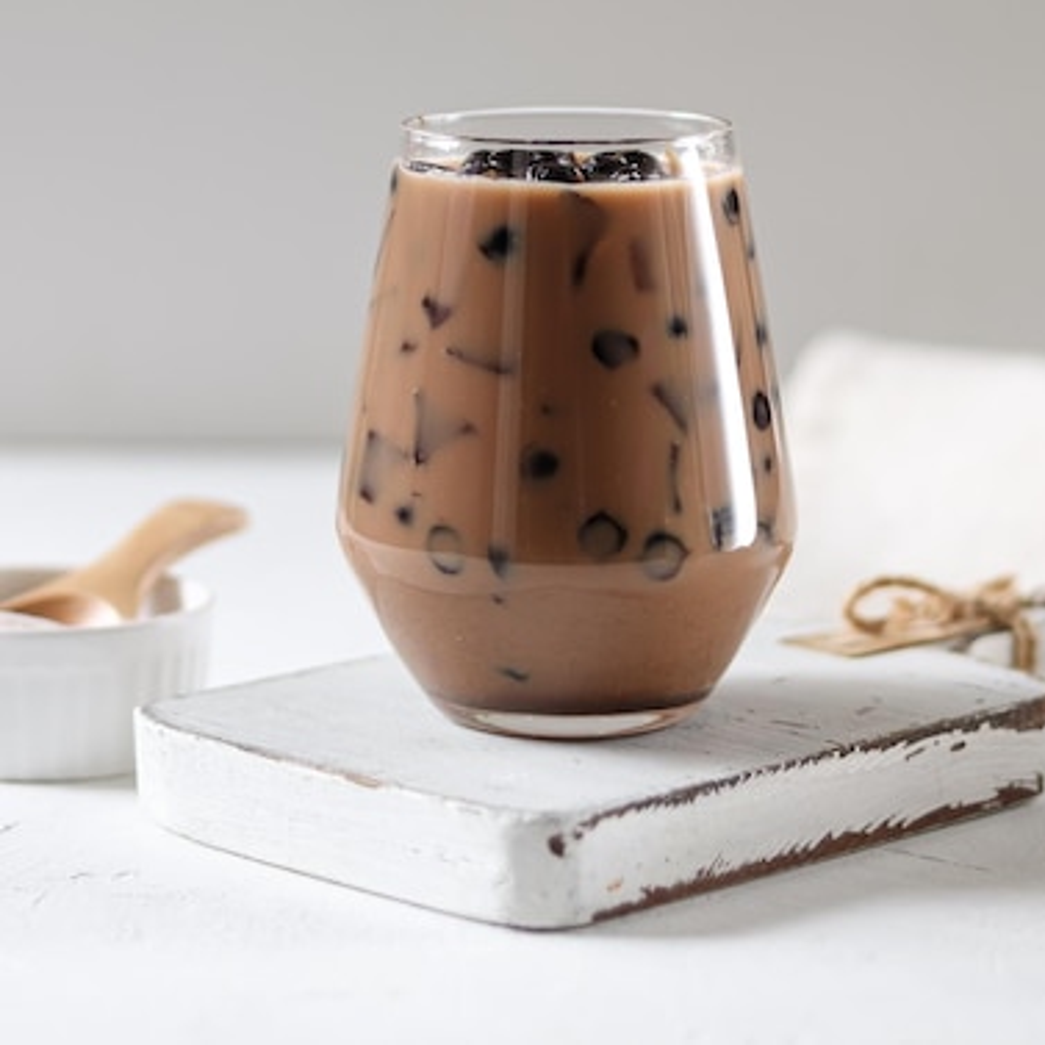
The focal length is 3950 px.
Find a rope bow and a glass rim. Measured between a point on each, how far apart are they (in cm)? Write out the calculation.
Rope bow: pixel (943, 613), depth ≈ 83.1 cm
Glass rim: pixel (566, 120), depth ≈ 76.1 cm
Gap across the image ≈ 13.0 cm
Depth gap = 83.1 − 76.1 = 7.0 cm
Total distance = √(gap across the image² + depth gap²) = √(13.0² + 7.0²) = 14.8 cm
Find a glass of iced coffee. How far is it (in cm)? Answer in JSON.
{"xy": [566, 419], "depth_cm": 70.2}
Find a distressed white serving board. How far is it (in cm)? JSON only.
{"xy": [594, 799], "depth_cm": 68.0}
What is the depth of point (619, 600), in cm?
70.2
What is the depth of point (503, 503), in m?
0.70
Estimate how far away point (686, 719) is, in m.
0.73
